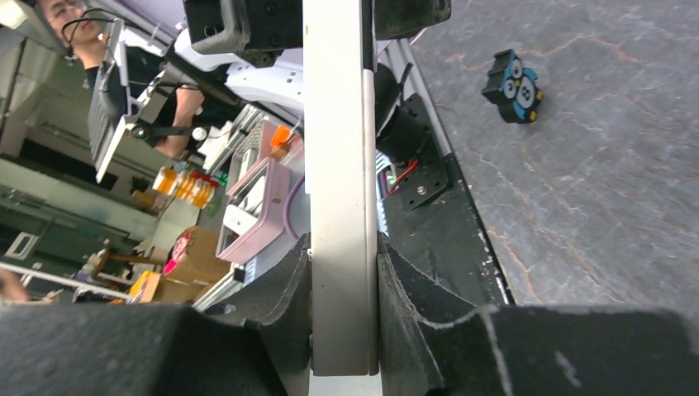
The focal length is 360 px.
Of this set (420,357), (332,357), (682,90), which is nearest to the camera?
(420,357)

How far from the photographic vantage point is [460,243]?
0.37 m

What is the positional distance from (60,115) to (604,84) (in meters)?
5.43

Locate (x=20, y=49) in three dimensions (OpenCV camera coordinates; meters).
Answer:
(-3.454, -1.561, 3.707)

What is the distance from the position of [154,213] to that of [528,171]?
5.30 m

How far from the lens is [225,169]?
4.409 ft

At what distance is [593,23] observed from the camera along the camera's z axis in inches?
14.26

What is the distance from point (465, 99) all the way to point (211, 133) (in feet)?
3.62

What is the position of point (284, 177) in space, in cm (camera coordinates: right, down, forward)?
(-14.0, -4.5, 77.3)

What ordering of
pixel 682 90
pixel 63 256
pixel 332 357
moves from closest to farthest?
1. pixel 332 357
2. pixel 682 90
3. pixel 63 256

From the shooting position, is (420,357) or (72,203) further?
(72,203)

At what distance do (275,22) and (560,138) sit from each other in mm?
284

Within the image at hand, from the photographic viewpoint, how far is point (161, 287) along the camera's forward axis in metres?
2.69

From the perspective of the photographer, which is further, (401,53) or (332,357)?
(401,53)

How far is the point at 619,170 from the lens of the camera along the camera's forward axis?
0.28m

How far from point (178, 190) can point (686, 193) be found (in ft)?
13.39

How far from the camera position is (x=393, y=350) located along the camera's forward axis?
7.6 cm

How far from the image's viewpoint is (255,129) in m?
0.99

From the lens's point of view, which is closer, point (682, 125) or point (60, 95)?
point (682, 125)

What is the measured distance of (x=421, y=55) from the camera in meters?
0.59

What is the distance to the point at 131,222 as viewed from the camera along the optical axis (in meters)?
4.65

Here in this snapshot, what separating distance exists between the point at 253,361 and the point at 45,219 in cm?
545.5

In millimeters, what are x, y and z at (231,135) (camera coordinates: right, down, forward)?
(-430, -230, 1302)
